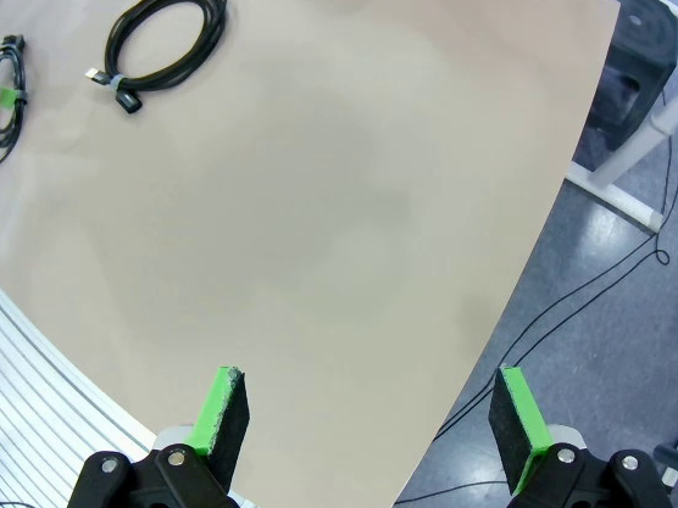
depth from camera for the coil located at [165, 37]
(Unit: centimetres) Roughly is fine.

~42 centimetres

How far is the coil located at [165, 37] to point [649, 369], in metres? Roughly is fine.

~1.40 metres

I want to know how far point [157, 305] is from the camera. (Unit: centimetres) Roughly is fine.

~36 centimetres

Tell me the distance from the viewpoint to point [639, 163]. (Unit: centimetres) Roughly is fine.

~115 centimetres

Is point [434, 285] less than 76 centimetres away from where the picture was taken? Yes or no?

Yes

